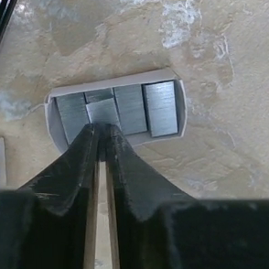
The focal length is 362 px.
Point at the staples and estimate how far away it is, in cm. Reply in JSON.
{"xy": [127, 109], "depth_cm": 16.1}
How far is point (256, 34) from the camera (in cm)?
15.7
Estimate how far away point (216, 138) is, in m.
0.180
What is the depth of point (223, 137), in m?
0.180
